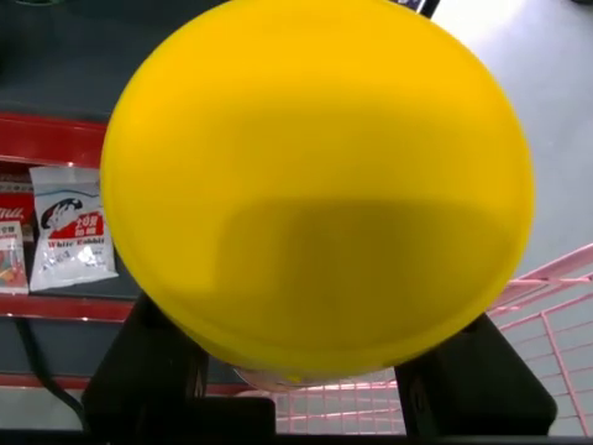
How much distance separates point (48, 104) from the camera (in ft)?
1.035

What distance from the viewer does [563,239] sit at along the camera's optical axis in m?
1.610

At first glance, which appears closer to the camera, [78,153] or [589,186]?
[78,153]

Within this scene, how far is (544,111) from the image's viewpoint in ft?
6.382

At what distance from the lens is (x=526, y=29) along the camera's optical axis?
2.322 metres

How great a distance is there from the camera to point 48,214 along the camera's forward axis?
65.9cm

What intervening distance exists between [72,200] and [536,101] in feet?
6.672

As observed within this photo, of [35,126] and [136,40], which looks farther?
[136,40]

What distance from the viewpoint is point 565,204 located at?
1697 millimetres

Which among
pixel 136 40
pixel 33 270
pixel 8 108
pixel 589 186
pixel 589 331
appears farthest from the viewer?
pixel 589 186

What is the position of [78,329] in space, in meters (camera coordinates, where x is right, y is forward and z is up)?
(-0.540, 0.962, -0.266)

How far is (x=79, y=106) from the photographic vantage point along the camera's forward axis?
32.1 cm

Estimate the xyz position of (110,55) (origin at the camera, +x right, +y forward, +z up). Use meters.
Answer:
(-0.174, 0.368, 0.156)

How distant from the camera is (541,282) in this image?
0.571m

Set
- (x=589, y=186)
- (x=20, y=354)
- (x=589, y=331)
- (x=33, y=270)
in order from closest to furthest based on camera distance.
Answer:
(x=33, y=270) < (x=20, y=354) < (x=589, y=331) < (x=589, y=186)

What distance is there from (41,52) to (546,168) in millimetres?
1889

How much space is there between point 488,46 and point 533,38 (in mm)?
330

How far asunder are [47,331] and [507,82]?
6.947 feet

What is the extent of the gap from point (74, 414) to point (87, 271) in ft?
1.690

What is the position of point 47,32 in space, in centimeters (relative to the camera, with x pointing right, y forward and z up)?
(-23.6, 36.7, 18.0)

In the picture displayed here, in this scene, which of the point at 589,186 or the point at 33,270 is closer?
the point at 33,270

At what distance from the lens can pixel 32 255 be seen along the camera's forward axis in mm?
649

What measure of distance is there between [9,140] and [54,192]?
0.402 meters
